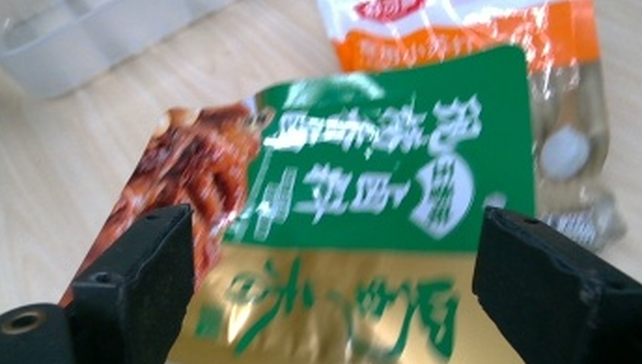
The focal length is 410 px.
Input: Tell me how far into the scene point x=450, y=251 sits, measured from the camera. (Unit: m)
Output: 0.153
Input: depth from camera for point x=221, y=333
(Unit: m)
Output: 0.168
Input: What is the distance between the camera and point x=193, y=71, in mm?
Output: 308
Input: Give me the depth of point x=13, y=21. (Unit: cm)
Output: 34.7
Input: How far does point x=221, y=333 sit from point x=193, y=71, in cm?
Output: 21.2
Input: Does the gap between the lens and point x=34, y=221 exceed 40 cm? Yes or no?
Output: No
